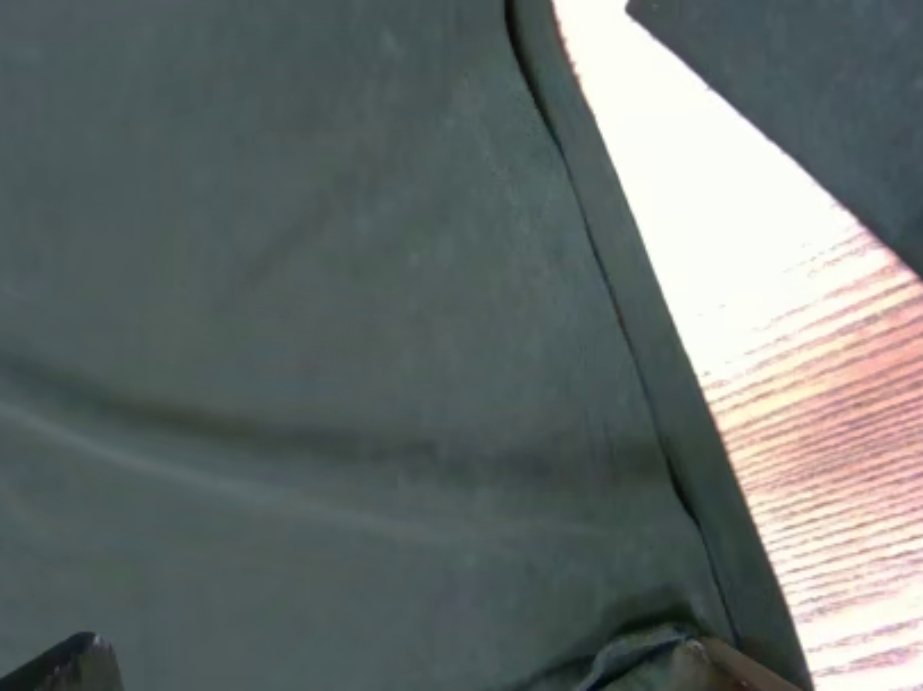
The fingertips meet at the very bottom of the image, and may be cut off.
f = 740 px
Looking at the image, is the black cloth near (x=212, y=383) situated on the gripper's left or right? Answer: For the black cloth near (x=212, y=383), it's left.
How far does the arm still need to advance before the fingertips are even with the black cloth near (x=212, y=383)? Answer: 18.5 centimetres in the pointing direction.
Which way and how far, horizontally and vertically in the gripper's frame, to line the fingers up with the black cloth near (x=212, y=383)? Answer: Move 6.9 centimetres left and 3.7 centimetres down.
